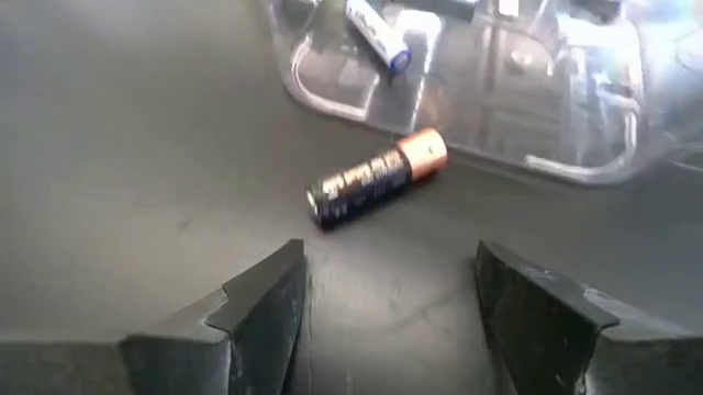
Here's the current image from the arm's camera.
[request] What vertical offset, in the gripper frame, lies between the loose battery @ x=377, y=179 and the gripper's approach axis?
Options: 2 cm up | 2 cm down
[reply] 2 cm up
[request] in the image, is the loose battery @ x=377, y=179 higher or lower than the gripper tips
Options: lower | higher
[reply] higher
